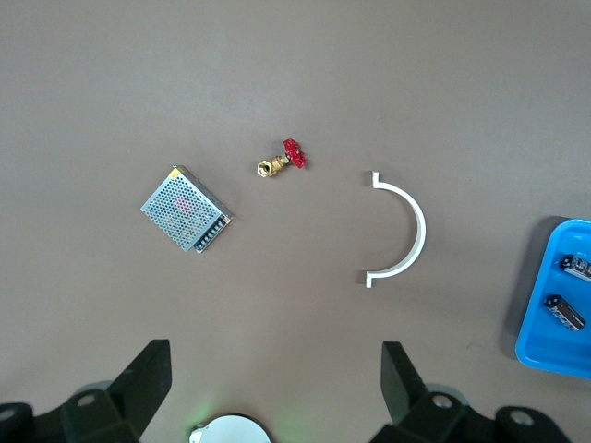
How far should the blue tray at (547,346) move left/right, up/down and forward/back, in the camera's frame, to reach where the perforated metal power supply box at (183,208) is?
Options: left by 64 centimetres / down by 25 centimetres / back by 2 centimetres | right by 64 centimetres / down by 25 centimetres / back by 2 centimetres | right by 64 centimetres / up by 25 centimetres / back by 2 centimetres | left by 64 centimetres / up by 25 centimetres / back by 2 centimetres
left by 64 centimetres / up by 25 centimetres / back by 2 centimetres

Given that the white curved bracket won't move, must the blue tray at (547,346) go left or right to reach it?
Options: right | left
left

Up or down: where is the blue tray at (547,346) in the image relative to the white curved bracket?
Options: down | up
down

